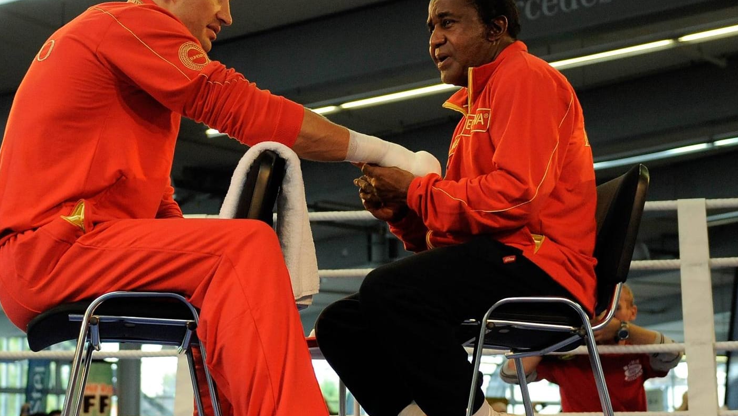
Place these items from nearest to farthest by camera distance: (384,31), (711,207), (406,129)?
1. (711,207)
2. (384,31)
3. (406,129)

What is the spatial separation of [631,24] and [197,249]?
4.82 meters

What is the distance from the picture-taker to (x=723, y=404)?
11.2 m

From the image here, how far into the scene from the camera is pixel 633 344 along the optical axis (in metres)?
3.28

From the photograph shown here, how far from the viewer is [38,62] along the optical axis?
5.95 ft

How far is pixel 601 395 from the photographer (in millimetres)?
1803

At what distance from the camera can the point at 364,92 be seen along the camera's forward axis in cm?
818

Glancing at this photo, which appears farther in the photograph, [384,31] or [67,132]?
[384,31]

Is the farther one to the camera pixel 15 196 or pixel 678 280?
pixel 678 280

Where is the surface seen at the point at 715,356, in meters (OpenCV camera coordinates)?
(0.89, 0.38, 2.60)

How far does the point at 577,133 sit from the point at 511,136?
0.21 meters

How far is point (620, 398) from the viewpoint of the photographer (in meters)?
3.37

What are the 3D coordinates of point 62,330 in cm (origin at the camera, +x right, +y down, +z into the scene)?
(-52, 21, 170)

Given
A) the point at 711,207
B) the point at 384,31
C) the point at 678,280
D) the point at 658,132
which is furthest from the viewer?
the point at 678,280

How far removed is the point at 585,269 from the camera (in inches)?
72.8

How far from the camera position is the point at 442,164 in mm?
9101

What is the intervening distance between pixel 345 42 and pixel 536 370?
4.20 meters

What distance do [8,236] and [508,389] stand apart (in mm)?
18986

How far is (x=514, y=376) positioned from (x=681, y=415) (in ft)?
1.42

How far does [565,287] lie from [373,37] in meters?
5.31

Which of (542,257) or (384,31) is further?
(384,31)

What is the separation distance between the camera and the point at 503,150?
1.78 meters

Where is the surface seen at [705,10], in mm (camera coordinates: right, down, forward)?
(1881, -1102, 5677)
